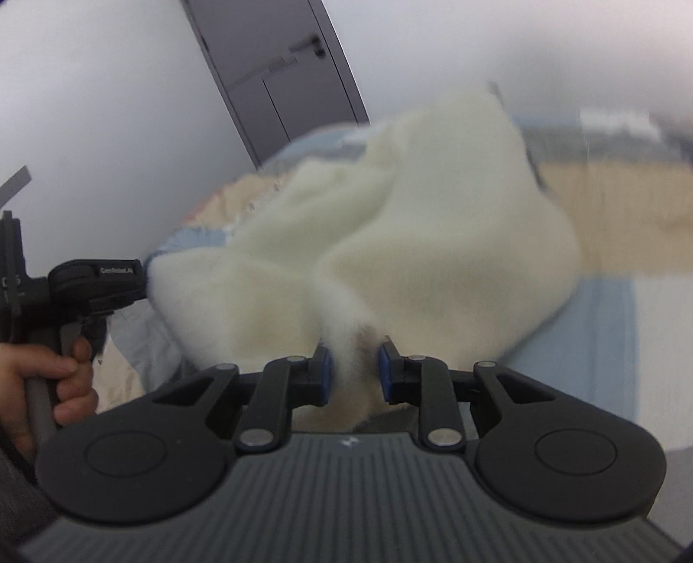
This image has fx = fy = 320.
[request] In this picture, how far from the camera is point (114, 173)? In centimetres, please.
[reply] 134.3 cm.
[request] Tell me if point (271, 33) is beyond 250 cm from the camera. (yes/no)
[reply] No.
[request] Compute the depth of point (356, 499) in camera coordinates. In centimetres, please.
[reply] 4.1 cm.
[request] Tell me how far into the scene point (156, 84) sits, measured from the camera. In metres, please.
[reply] 1.404 m.
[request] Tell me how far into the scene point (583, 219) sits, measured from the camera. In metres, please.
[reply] 0.285 m.
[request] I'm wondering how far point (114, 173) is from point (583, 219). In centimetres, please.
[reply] 193.9 cm.
